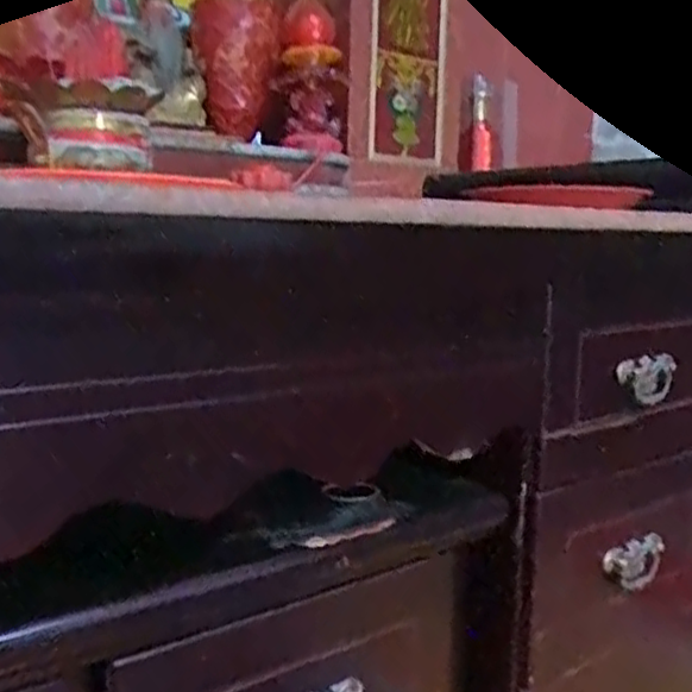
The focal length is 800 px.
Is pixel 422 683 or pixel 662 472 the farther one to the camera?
pixel 662 472

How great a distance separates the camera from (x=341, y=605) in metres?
0.572

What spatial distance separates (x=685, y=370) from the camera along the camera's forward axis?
77.7cm

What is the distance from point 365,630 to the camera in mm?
595

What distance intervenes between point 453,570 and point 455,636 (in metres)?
0.058

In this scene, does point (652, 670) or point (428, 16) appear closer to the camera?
point (652, 670)

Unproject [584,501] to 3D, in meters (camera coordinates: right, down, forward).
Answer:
(0.211, 0.137, 0.708)

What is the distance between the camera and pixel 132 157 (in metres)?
0.727

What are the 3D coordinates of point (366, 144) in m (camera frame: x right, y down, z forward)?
(0.032, -0.306, 1.213)

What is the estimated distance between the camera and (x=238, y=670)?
0.520 meters

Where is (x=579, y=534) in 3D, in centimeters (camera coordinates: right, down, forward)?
(20.7, 16.7, 71.0)

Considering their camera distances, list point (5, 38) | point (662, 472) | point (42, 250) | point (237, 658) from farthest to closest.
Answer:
point (5, 38) → point (662, 472) → point (237, 658) → point (42, 250)

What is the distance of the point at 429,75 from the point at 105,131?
0.687 meters

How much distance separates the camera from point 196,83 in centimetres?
115.8

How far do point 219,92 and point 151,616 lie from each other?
3.164 feet

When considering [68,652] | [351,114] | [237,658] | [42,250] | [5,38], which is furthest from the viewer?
[351,114]

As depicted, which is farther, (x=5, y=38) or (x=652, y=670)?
(x=5, y=38)

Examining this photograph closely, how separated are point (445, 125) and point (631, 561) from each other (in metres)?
0.821

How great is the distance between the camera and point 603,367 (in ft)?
2.294

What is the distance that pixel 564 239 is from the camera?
0.614 m

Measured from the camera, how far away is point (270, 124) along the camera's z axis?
131.5 centimetres

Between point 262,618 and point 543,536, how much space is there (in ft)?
0.885

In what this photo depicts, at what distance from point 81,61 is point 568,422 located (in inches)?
21.95
